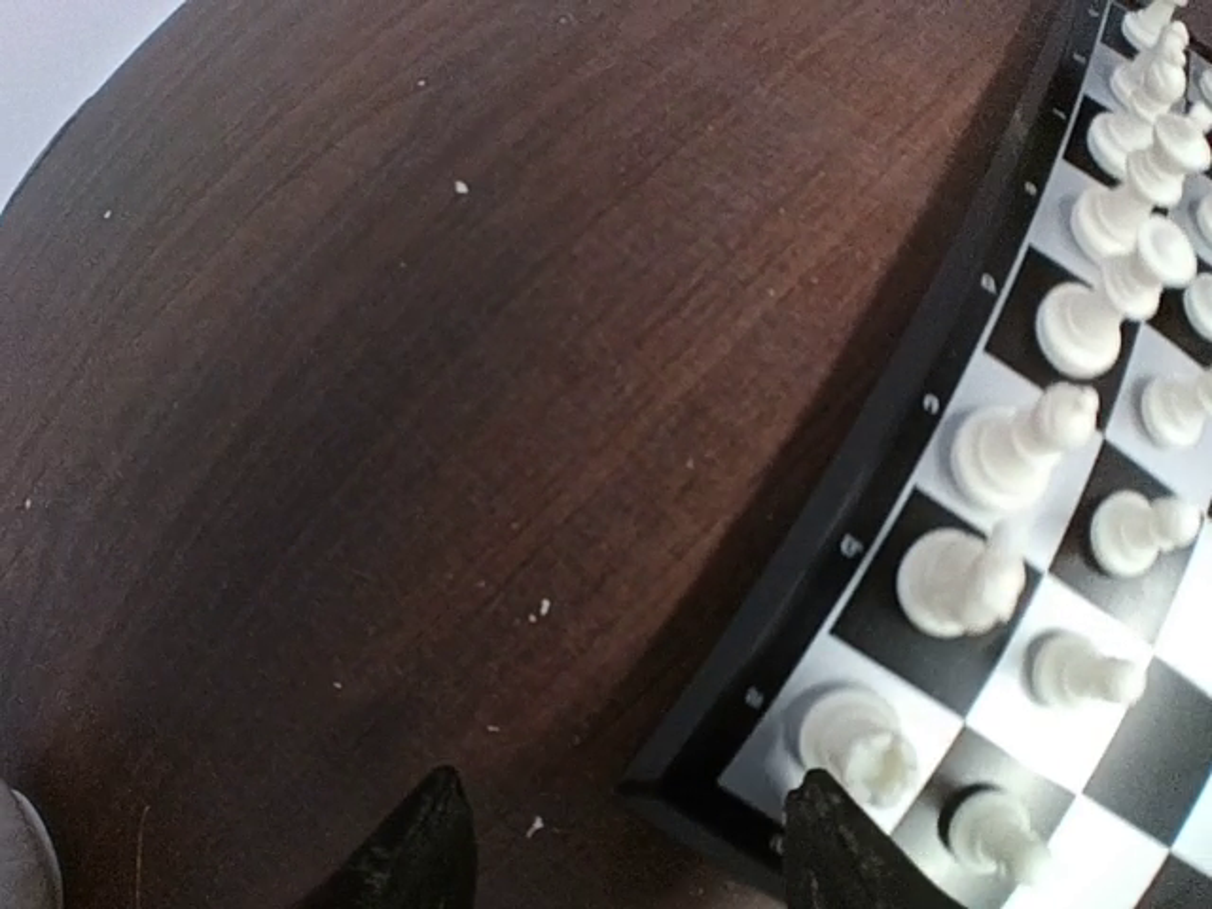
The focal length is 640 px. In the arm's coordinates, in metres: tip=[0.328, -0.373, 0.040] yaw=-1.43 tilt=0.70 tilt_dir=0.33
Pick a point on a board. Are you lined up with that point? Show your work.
Board: at (1112, 786)
Where the gripper would land if lowered vertically: (645, 779)
Offset right in the picture: about 0.095 m
Offset up in the picture: about -0.009 m
Picture right, in the arm's axes = (cos(yaw), sin(yaw)) = (cos(-1.43), sin(-1.43)) = (0.140, -0.990)
Picture up, in the arm's axes = (-sin(yaw), cos(yaw)) = (0.990, 0.140)
Move = offset right * picture right + offset up * picture up = 0.095 * (0.140, -0.990) + (-0.009) * (0.990, 0.140) = (0.004, -0.095) m
Goal = tip + move = (0.328, -0.373) + (0.004, -0.095) = (0.332, -0.468) m
Distance to move = sqrt(0.004^2 + (-0.095)^2) = 0.095 m
Lined up (within 0.02 m)? 0.095 >= 0.02, so no
